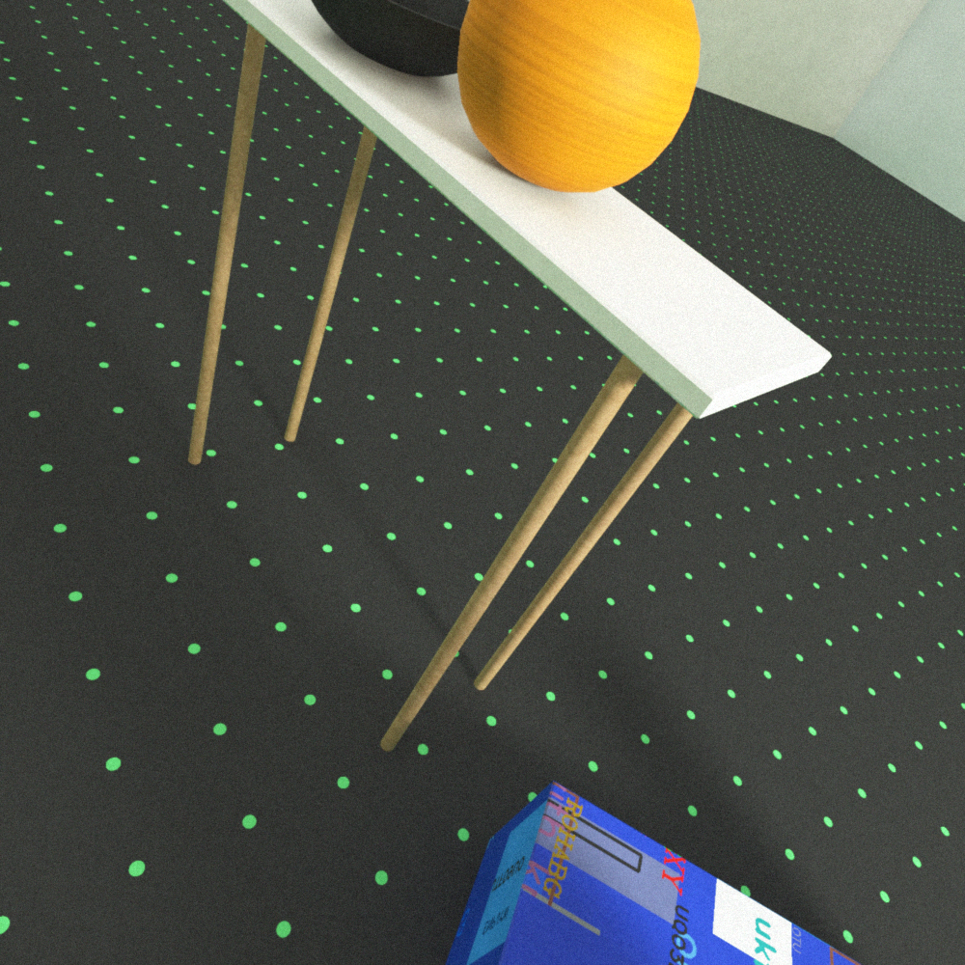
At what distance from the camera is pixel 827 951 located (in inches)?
10.59

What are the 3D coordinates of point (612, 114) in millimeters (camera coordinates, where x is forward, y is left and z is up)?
(184, -35, 100)

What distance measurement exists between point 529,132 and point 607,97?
2.3 cm

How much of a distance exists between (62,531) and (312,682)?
150 mm

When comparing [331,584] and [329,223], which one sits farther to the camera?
[329,223]

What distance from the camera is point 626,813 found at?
14.05 inches

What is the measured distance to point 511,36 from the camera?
179 millimetres

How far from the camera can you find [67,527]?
0.350 meters

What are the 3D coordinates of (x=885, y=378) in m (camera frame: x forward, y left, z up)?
(1.024, -0.607, 0.156)

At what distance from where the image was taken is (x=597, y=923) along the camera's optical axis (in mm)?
243

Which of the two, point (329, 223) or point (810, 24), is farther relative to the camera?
point (810, 24)

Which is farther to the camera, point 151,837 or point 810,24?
point 810,24

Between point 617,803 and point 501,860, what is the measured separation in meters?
0.099

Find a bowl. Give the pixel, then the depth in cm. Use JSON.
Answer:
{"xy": [400, 32], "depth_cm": 23.0}

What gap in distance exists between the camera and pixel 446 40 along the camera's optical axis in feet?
0.767

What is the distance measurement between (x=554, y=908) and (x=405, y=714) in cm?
10.1

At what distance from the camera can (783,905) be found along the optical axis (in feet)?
1.162

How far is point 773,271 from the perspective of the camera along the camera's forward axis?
1205 mm
